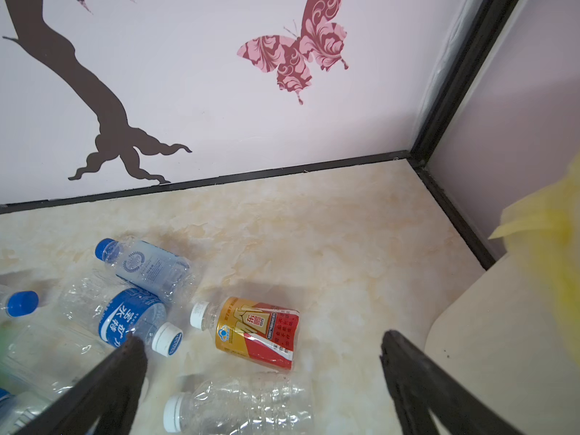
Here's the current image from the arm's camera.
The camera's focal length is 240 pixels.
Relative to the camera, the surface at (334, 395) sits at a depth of 29.1 cm.
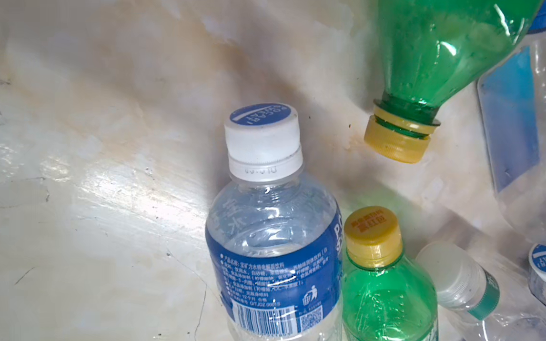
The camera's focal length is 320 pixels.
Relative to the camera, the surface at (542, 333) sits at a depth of 22.8 cm.
